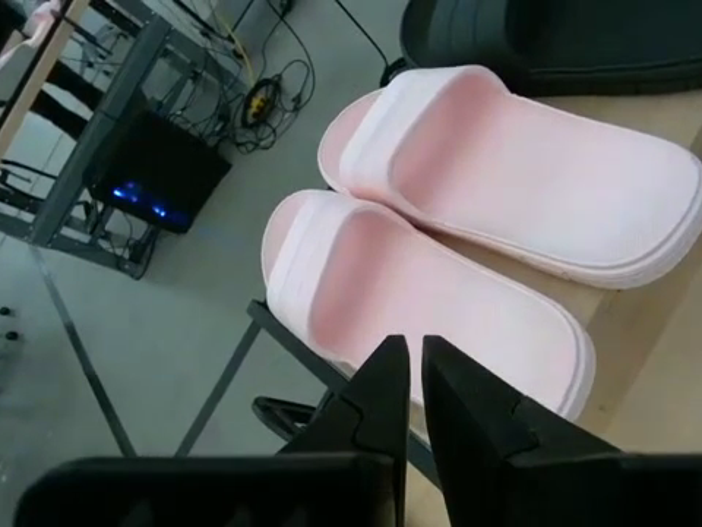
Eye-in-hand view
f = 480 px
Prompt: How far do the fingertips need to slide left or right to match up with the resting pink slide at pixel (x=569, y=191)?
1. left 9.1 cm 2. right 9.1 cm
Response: 2.

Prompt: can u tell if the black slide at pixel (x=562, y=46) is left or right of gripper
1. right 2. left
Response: 1.

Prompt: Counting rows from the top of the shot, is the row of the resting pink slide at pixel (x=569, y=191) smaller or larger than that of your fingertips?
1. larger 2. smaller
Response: 2.

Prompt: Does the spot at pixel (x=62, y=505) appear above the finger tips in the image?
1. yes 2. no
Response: 2.

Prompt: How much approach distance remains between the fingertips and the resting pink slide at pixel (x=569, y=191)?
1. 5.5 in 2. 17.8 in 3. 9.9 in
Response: 1.

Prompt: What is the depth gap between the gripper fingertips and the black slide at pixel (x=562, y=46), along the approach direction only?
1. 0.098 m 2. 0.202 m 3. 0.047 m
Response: 2.

